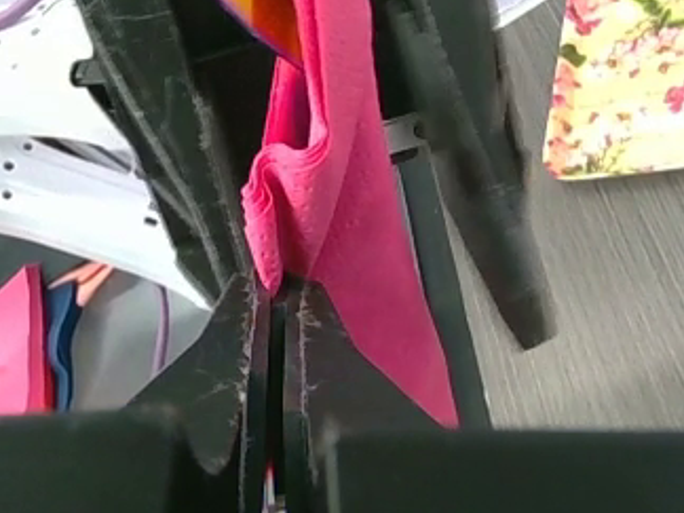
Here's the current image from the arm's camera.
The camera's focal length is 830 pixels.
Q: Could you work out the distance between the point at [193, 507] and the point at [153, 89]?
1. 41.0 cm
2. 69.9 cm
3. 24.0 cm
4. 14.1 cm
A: 4
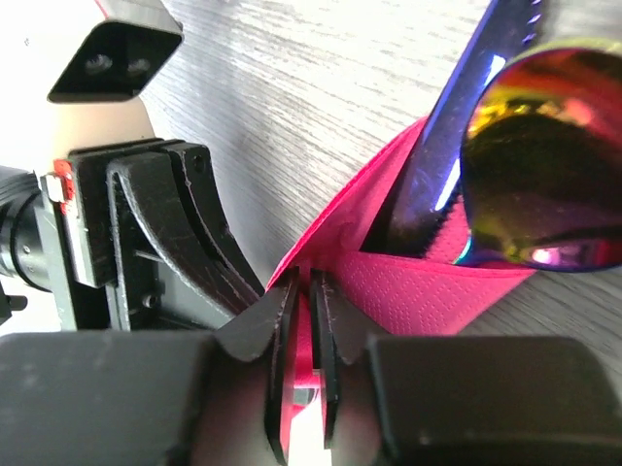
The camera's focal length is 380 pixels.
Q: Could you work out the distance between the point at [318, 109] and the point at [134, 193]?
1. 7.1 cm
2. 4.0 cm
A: 1
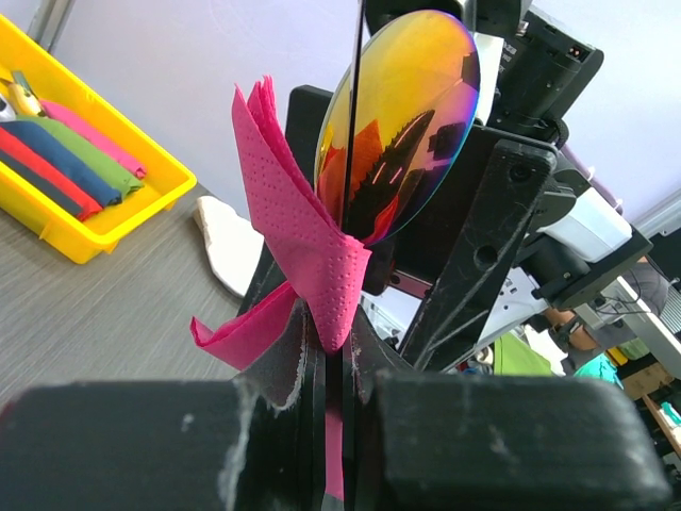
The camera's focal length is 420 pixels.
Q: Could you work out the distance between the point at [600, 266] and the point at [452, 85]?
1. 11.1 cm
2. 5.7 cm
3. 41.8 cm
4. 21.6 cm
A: 3
